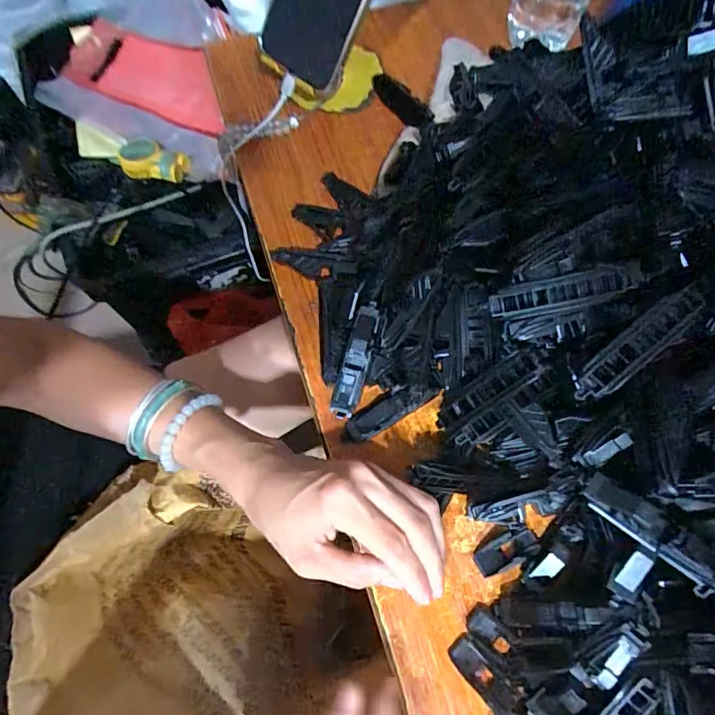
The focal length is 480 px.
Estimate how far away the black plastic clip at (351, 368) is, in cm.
32.8
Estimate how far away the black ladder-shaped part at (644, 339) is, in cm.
26.5
